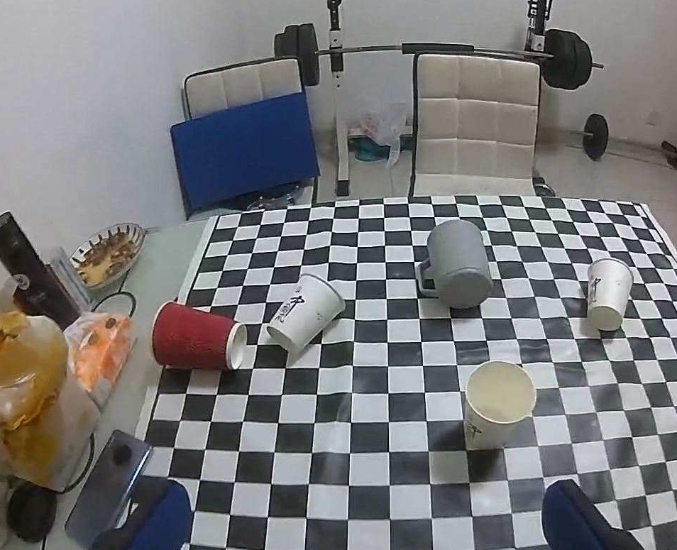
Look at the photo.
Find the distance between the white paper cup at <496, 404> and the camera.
Somewhere near 15.8 inches.
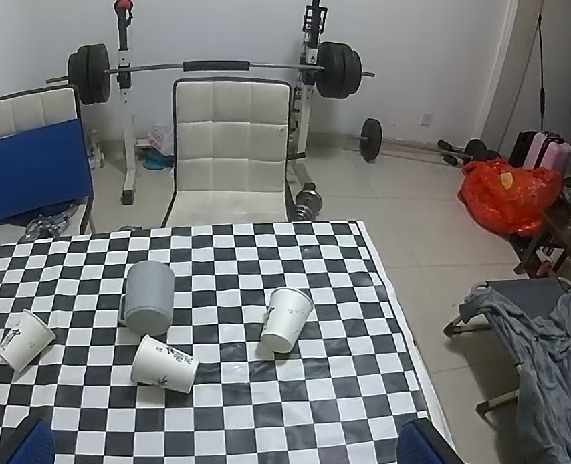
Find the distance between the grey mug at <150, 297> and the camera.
Somewhere near 24.3 inches.
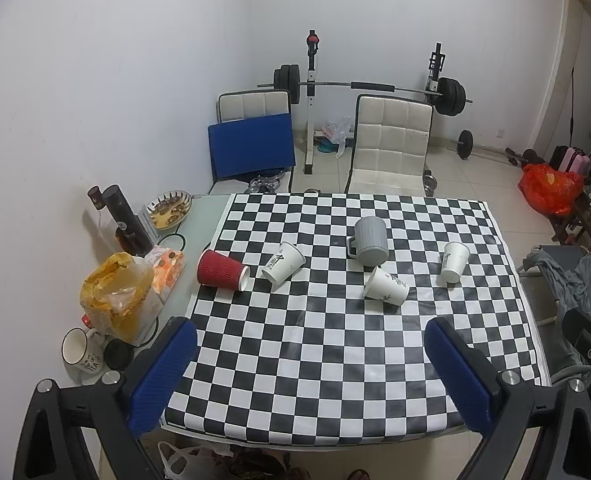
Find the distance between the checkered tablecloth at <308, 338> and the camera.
Somewhere near 22.5 inches.
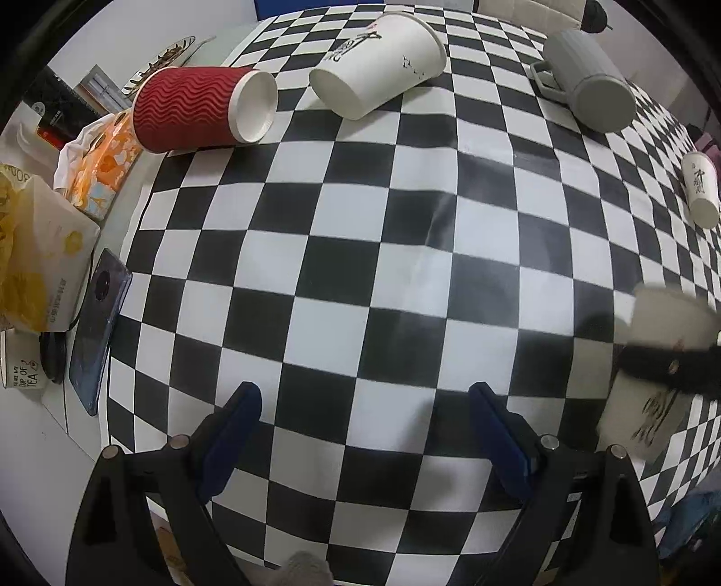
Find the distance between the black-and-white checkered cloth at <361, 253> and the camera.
Somewhere near 6.4 inches.
